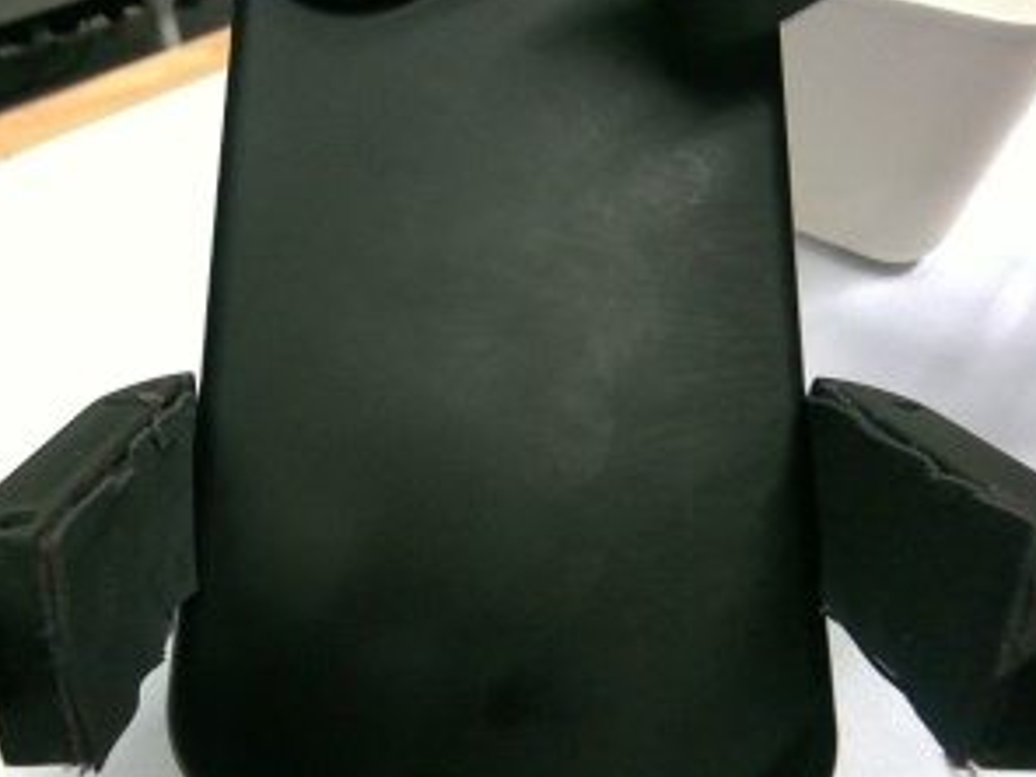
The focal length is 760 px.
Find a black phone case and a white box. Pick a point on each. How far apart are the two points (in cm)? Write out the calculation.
Black phone case: pixel (502, 631), depth ≈ 8.2 cm
White box: pixel (918, 61), depth ≈ 23.5 cm
Gap in the image plane ≈ 19.5 cm
Depth gap = 23.5 - 8.2 = 15.3 cm
Total distance = sqrt(gap in the image plane^2 + depth gap^2) = sqrt(19.5^2 + 15.3^2) = 24.8 cm
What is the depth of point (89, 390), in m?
0.261
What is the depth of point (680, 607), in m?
0.083
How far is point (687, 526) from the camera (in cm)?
8.4
